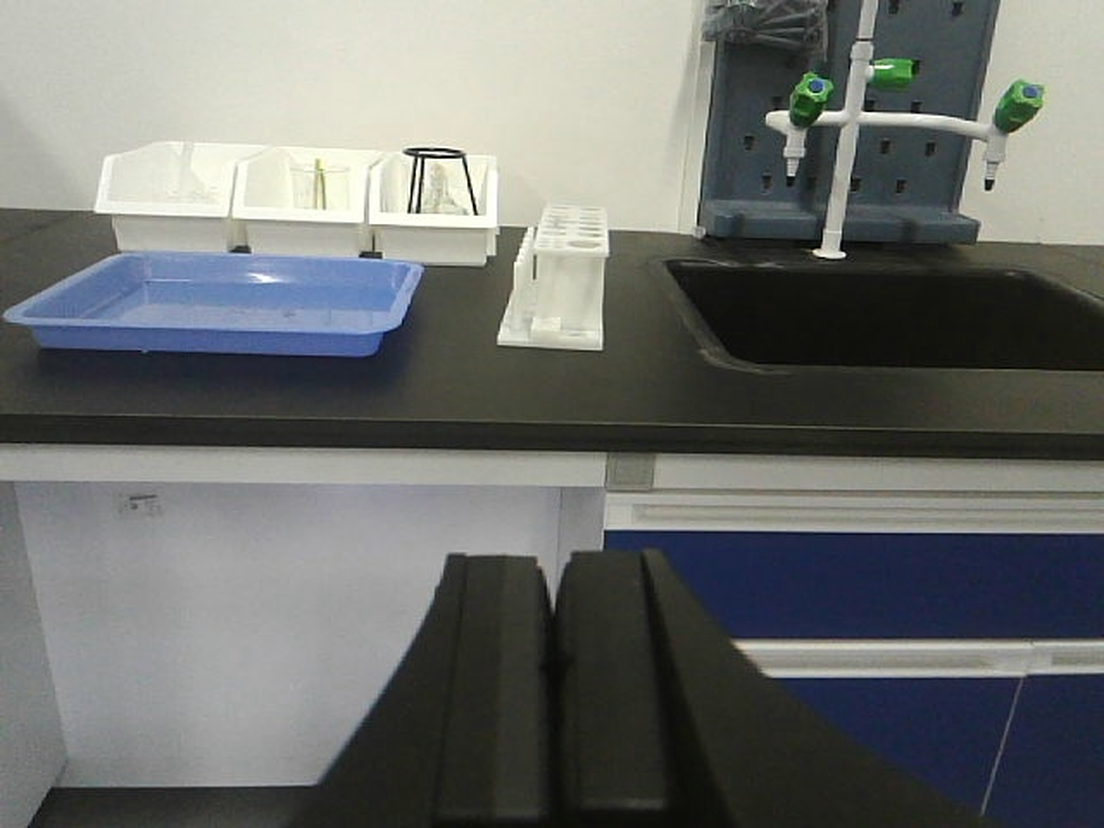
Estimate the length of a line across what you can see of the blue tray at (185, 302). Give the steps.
Physical size ~ 33.4 cm
Edge pixels: (30, 298), (406, 308)
Apparent size = sqrt((406 - 30)**2 + (308 - 298)**2) = 376 px
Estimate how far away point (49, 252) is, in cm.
106.3
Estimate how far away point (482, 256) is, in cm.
107.6
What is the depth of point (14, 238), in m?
1.12
